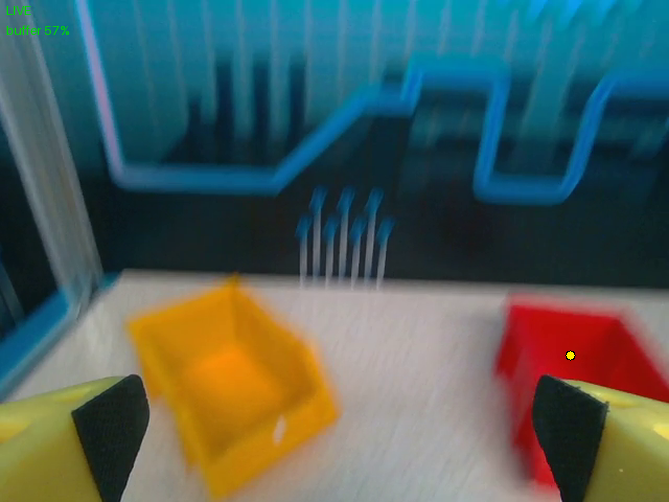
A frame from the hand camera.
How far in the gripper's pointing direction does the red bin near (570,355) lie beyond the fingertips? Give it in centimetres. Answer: 26.2
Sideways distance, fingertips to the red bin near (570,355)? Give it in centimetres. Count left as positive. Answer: -24.0
